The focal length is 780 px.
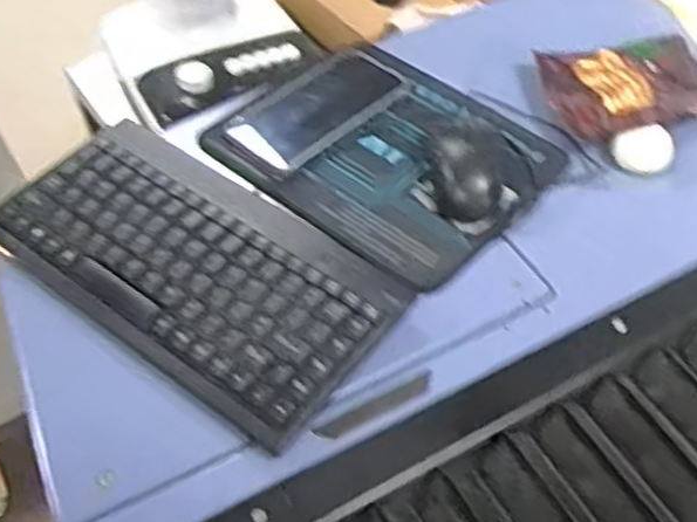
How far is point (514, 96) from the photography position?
72.8 cm

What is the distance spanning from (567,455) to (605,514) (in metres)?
0.041

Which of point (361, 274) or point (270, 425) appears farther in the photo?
point (361, 274)

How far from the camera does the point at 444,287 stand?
56.0 centimetres

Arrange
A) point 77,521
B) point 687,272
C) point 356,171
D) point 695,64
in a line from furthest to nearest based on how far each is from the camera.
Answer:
point 695,64 > point 356,171 > point 687,272 > point 77,521

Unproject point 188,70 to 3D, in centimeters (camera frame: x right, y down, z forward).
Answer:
(-21.4, -25.5, 105.8)

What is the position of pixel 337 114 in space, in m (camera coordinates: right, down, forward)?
(-0.009, -0.127, 0.678)

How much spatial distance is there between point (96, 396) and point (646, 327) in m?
0.378

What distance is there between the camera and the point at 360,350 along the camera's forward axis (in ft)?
1.657

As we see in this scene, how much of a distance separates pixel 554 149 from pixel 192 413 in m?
0.380

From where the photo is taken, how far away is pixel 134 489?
1.534 ft

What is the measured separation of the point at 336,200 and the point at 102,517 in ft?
0.933

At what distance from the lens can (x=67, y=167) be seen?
0.601m

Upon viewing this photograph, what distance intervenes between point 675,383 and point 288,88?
15.94 inches

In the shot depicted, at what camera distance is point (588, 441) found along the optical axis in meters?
0.498

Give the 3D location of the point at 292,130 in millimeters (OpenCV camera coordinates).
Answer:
(-47, -111, 666)

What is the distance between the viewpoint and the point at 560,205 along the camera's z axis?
24.35 inches

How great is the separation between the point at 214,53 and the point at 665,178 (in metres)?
0.691

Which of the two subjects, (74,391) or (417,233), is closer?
(74,391)

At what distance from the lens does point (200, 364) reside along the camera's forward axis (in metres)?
0.499

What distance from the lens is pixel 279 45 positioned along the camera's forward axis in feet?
3.606

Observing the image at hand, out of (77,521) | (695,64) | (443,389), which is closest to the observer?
(77,521)

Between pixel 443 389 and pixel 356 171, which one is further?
pixel 356 171
